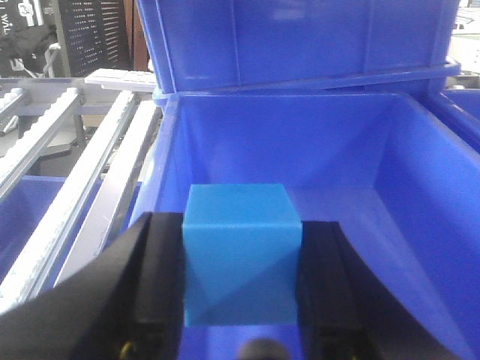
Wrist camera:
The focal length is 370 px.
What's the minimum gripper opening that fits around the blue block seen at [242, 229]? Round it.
roughly 0.03 m
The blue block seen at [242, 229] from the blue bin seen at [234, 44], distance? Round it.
roughly 0.46 m
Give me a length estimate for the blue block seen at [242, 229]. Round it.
roughly 0.05 m
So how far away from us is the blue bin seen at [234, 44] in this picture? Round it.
roughly 0.52 m
